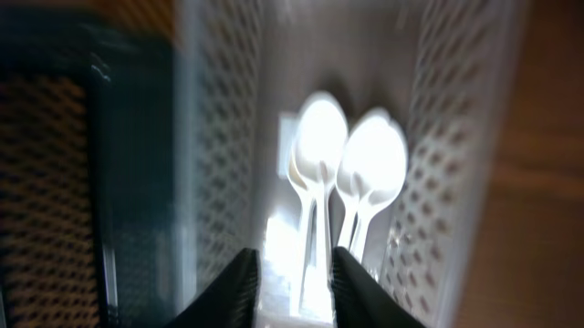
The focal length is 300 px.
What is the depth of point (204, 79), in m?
0.202
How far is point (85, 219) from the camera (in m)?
0.225
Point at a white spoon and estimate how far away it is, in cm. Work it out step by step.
Location: (378, 160)
Opposite edges: (354, 184), (402, 184)
Size in the image = 402 − 354 = 48 px
Real size ≈ 3.2 cm
Distance = focal length × real size ÷ size in the image = 300 × 3.2 ÷ 48 = 20.0 cm
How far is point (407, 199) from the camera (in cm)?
21.4
